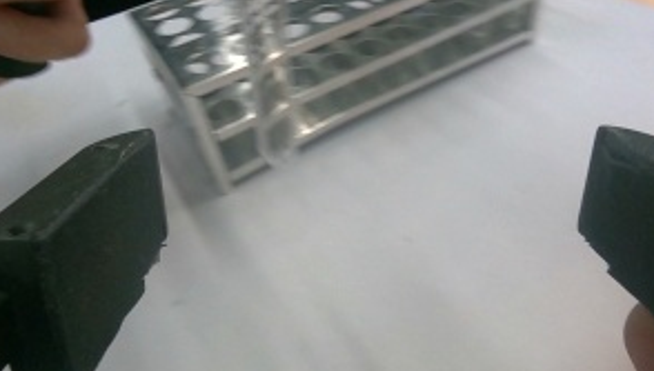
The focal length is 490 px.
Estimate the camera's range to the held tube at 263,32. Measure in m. 0.143
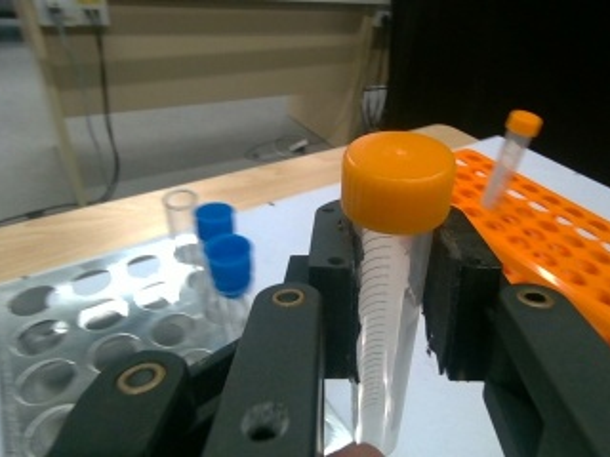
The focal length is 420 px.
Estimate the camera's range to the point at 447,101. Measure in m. 1.400
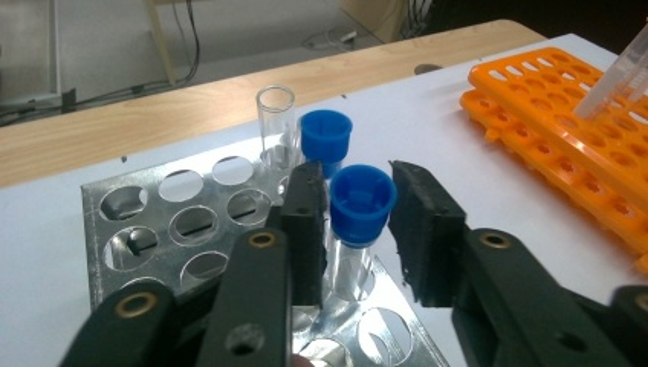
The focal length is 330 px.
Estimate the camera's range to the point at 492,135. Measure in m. 0.283
